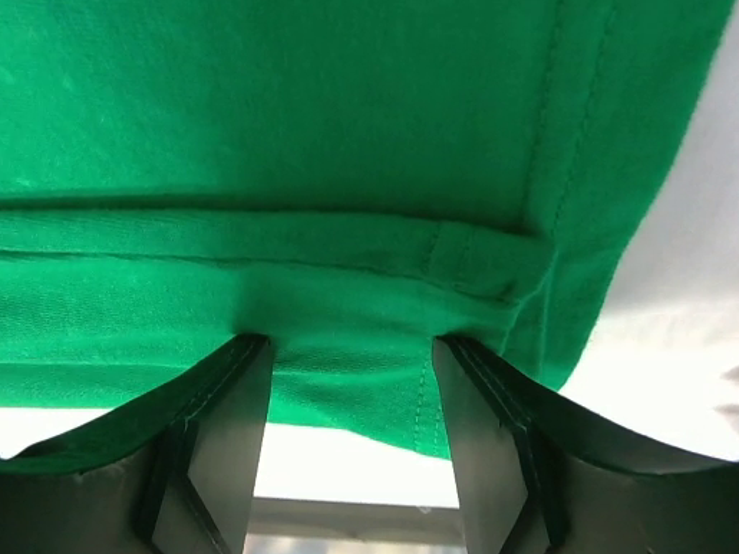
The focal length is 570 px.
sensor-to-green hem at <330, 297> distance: 12.0cm
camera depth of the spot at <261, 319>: 12.9cm
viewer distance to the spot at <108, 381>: 15.5cm
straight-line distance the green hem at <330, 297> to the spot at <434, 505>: 25.0cm
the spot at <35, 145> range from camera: 9.2cm
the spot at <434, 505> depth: 33.0cm
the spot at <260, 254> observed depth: 11.0cm
